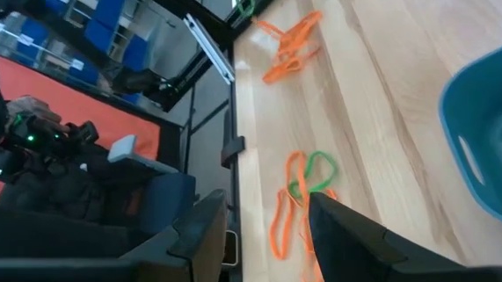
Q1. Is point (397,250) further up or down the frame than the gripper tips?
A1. down

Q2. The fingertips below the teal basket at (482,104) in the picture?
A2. yes

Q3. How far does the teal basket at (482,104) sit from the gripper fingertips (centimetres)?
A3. 17.6cm

